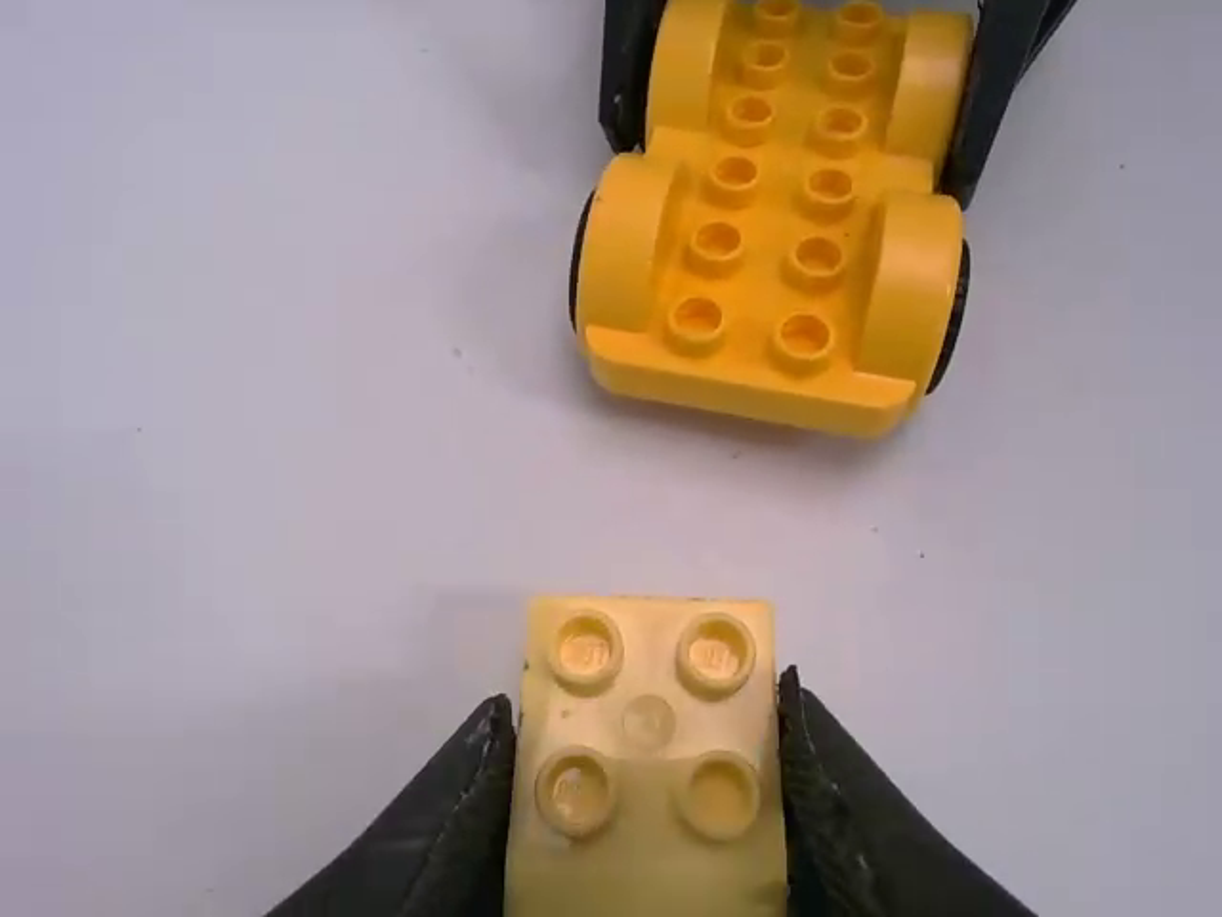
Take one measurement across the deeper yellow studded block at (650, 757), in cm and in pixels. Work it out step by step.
Actual size ~ 3.0 cm
Endpoints: (518, 757), (776, 757)
Apparent size = 776 - 518 = 258 px
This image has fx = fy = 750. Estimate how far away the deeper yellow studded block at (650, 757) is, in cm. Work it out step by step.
Depth = focal length * actual size / apparent size = 750 * 3.0 / 258 = 8.7 cm
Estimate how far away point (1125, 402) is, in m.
0.14
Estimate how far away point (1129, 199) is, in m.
0.16
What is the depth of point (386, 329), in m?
0.14
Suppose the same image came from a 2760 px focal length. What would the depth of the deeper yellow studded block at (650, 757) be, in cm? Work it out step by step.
Depth = focal length * actual size / apparent size = 2760 * 3.0 / 258 = 32.1 cm
